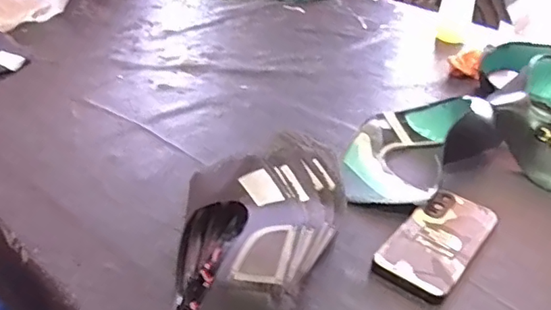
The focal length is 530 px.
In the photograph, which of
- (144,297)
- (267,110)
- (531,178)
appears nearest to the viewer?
(144,297)

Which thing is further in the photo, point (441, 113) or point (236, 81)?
point (236, 81)

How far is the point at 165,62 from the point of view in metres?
0.970

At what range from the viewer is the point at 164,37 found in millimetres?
1106

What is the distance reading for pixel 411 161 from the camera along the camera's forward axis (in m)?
0.714

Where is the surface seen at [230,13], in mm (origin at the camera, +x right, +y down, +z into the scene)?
(-105, -331, 1244)

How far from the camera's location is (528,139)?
2.285 ft

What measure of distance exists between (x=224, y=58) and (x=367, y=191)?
48.5 cm

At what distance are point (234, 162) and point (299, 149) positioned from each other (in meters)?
0.077

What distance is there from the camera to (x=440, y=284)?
1.675ft

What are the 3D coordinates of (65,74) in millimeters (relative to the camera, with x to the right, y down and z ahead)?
(-355, -137, 901)

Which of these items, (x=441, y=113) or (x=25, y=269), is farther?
(x=441, y=113)

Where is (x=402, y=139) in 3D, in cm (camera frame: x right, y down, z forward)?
(17.4, -2.1, 72.9)

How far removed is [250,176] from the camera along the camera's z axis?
56.9cm

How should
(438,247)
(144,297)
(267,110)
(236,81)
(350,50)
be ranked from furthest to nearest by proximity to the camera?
(350,50) > (236,81) > (267,110) > (438,247) > (144,297)

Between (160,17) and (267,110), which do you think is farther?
(160,17)

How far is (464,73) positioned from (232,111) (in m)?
0.416

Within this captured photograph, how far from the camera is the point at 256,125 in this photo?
2.575 feet

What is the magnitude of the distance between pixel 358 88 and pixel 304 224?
0.439m

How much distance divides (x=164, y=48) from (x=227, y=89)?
0.243m

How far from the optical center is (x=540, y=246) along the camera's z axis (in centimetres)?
57.9

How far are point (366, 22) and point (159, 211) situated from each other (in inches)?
29.61

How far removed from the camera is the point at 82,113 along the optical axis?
78.4 centimetres
